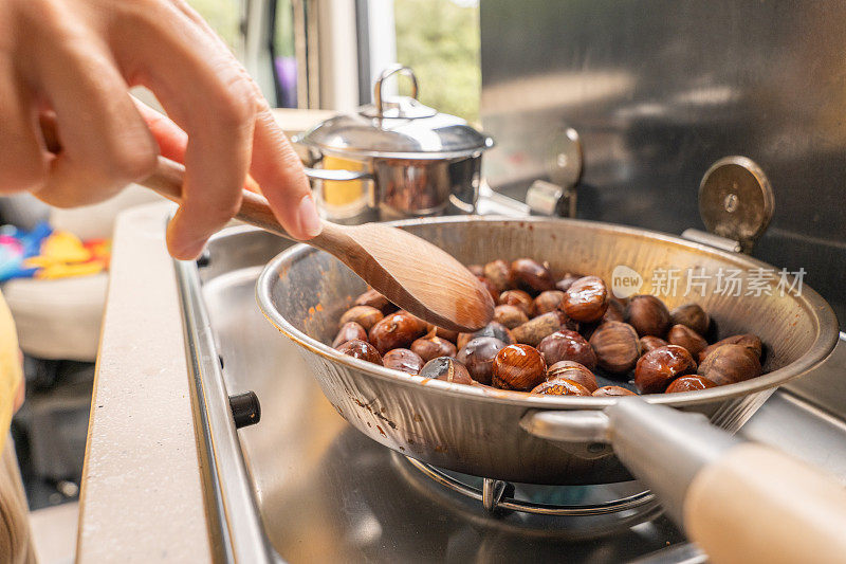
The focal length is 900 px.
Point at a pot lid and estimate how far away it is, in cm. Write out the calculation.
Pixel: (397, 129)
Edge pixels: (297, 138), (492, 140)
Apparent size = sqrt((492 - 297)^2 + (140 - 138)^2) = 195 px
Actual size ≈ 14.8 cm
Distance = focal length * actual size / apparent size = 900 * 14.8 / 195 = 68.3 cm
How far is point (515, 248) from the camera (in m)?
0.616
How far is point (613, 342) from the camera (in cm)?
51.1
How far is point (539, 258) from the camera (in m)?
0.613
